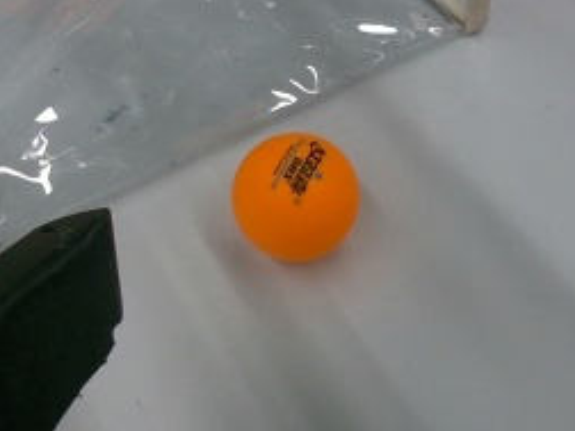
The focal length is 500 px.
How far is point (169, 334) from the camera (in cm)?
15.4
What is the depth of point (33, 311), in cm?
6.2
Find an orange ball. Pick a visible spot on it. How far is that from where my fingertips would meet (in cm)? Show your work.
Where the fingertips would meet: pixel (355, 224), depth ~ 11.2 cm
Orange ball: pixel (295, 197), depth ~ 13.8 cm
Forward = object depth - fingertip depth = 13.8 - 11.2 = 2.6 cm
Right of the fingertips ~ -1.5 cm
Down from the fingertips ~ -0.6 cm
Distance = sqrt(forward**2 + right**2 + down**2) = sqrt(2.6**2 + (-1.5)**2 + (-0.6)**2) = 3.1 cm
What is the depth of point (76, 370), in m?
0.071
